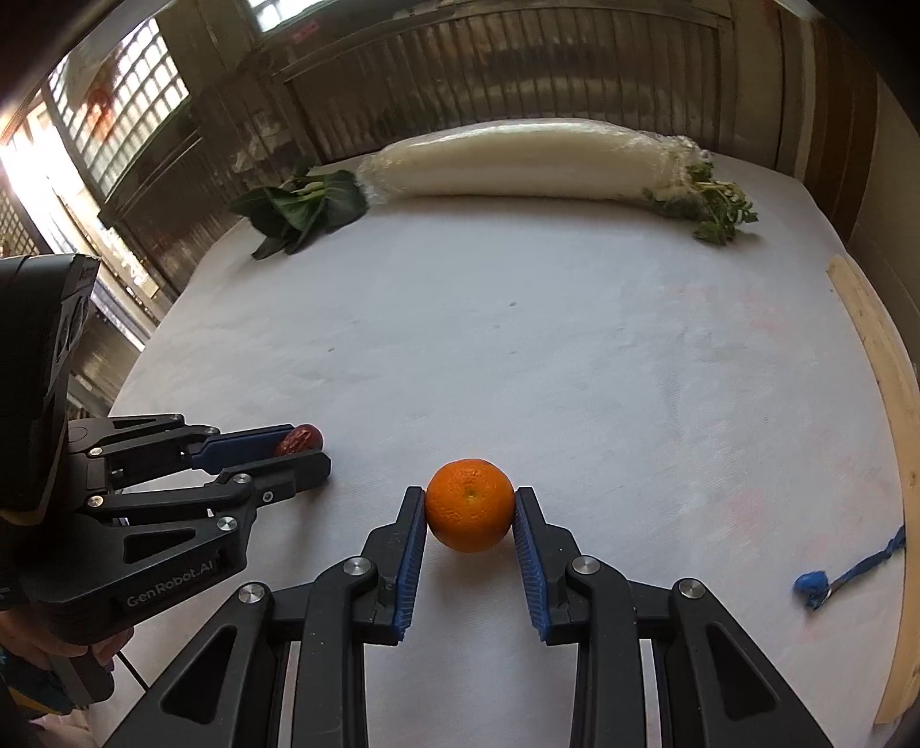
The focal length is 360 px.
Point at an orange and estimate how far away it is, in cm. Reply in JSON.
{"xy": [467, 497], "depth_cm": 11.0}
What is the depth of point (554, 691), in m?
0.094
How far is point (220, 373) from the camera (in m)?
0.237
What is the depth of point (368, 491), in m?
0.155
